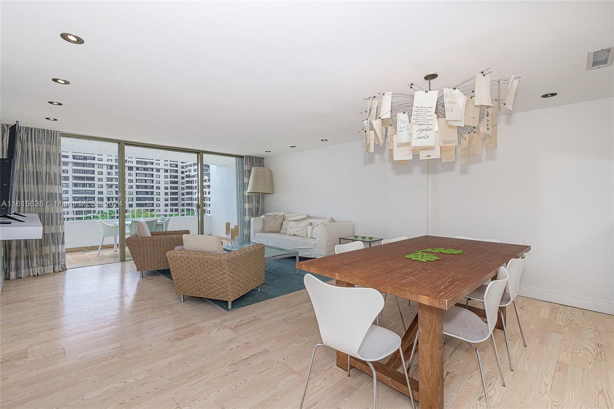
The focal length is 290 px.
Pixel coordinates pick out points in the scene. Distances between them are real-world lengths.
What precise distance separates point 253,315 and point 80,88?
9.53 ft

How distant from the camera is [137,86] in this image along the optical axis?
279 centimetres

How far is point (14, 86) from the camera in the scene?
2793 millimetres

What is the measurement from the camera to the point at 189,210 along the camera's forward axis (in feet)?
21.6

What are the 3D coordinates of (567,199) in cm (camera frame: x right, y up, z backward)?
(309, 6, -339)

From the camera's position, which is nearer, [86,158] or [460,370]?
[460,370]

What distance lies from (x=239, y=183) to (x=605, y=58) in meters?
6.55

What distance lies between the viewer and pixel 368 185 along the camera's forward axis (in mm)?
5496

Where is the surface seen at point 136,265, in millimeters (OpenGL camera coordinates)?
(-2620, -938, -4387)

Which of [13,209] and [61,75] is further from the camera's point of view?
[13,209]

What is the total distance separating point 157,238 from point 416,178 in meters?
4.21

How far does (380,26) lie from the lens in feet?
6.03

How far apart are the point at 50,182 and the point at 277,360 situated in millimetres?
4906

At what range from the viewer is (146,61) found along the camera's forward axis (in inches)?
90.7

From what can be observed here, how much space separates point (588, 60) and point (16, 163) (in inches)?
271

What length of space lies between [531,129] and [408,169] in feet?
5.37

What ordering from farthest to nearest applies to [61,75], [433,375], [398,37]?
[61,75], [398,37], [433,375]

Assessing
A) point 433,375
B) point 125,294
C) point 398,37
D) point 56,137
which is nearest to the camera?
point 433,375

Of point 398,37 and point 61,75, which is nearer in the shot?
point 398,37

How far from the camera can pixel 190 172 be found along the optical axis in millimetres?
6609

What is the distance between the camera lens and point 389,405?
177 centimetres

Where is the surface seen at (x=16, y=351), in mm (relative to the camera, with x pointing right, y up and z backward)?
(-2398, -1211, -2361)

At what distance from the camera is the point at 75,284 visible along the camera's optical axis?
13.6ft
